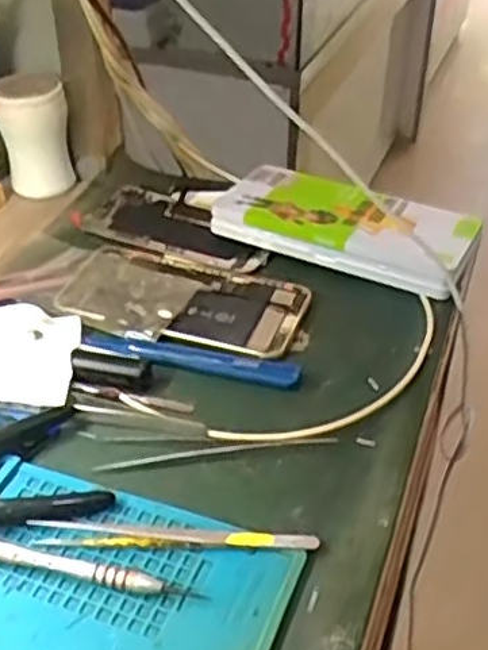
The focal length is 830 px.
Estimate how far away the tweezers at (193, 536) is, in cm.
39.7
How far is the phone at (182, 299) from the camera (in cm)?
54.7
